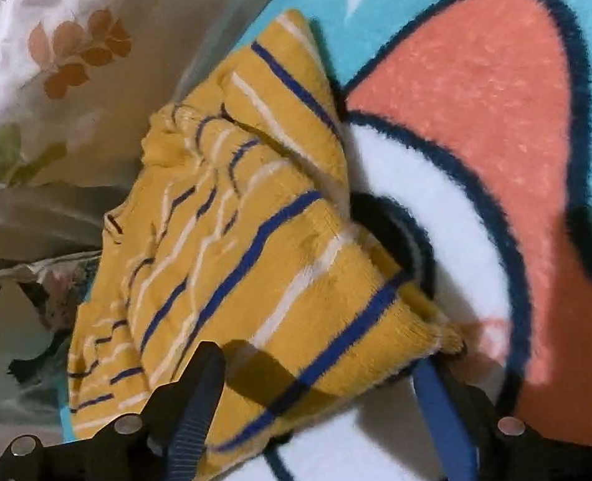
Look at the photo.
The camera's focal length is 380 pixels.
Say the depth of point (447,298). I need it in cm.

12.3 cm

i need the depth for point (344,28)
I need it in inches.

7.0 in

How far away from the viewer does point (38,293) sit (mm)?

406 mm

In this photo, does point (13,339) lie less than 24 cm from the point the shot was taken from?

no

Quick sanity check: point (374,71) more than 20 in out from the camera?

no

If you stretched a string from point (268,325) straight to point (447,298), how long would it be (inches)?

2.5 in

